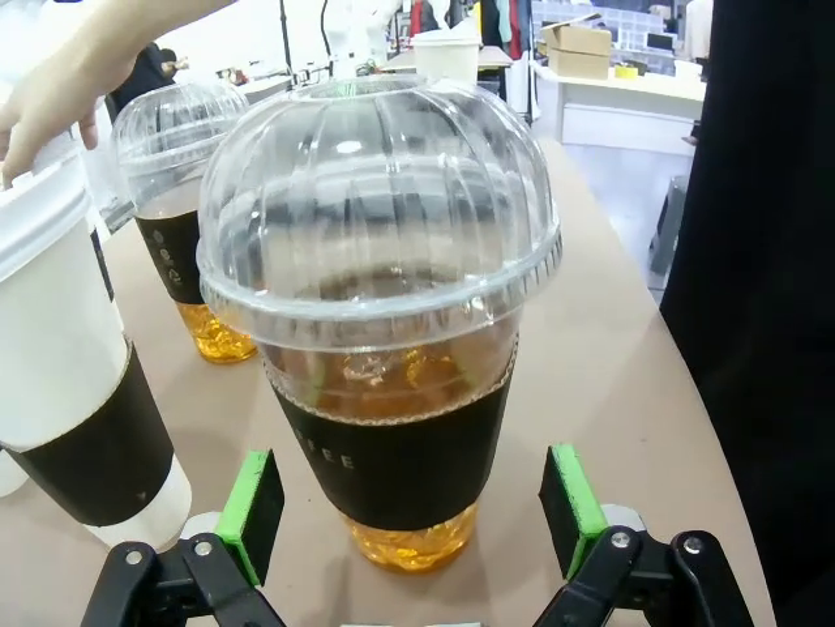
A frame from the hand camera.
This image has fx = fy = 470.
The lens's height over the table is 7.6 in.
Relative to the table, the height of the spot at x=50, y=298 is 5.4 in.
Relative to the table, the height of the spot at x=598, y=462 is 0.0 in.
